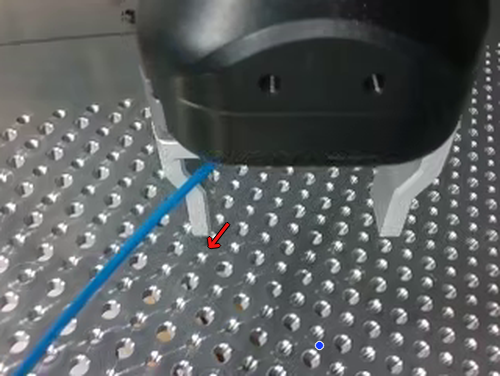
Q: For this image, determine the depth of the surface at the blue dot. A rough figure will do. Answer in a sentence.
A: I'd say 24 centimeters.
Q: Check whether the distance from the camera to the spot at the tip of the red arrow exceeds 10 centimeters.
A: Yes
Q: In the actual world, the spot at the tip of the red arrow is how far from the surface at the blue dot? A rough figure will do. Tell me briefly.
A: Straight line: 8 centimeters.
